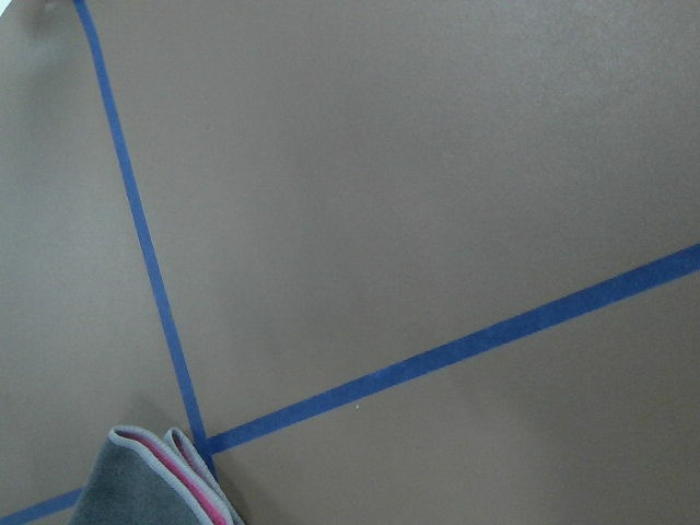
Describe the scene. A plain grey-brown surface is marked with blue lines that meet toward the lower left. A folded grey cloth with a strip of pink showing lies at the bottom edge, partly covering the lines. The rest of the surface is mostly empty.
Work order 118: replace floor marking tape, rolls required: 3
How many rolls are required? 3 rolls
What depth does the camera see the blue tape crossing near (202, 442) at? Close to 305 mm.
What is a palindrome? A palindrome is a word or phrase that reads the same forwards and backwards, such as "level".
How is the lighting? The lighting is rather dim, with soft shadows across the surface.
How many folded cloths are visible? There is one folded cloth visible.
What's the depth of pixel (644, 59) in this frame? About 221 mm from the camera.
